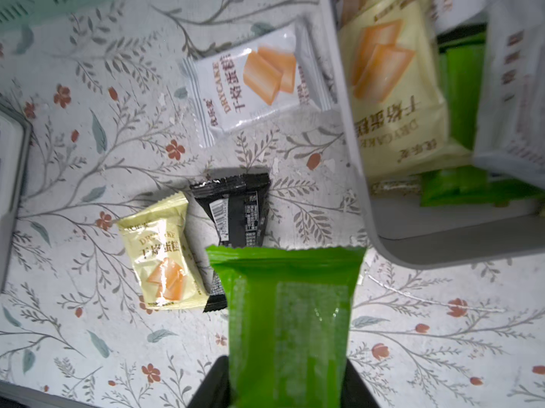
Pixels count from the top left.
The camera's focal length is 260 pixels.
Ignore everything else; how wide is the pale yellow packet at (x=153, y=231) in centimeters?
4cm
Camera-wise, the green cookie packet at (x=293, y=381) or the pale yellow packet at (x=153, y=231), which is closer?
The green cookie packet
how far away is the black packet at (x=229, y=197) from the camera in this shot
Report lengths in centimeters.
17cm
